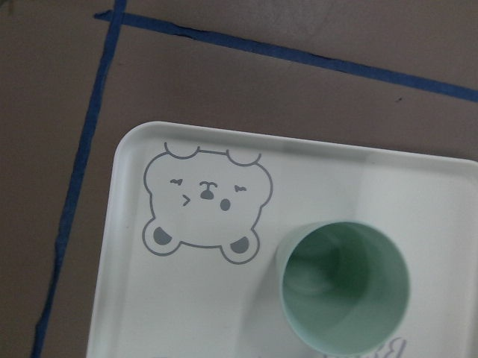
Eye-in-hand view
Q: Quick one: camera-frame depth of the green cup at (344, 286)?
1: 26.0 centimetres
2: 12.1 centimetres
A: 1
